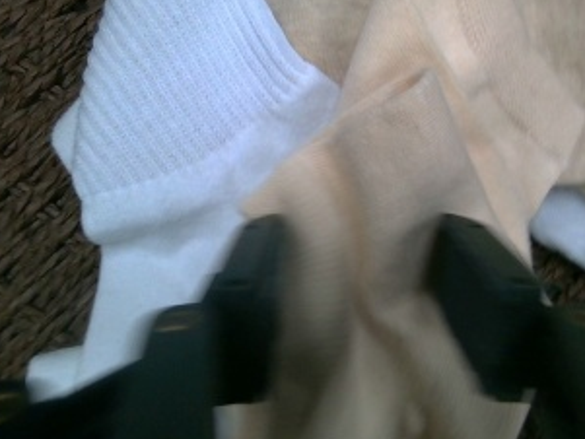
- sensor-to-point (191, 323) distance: 6.5 cm.
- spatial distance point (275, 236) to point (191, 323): 2.7 cm.
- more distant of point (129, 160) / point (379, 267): Point (129, 160).
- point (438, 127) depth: 8.0 cm.
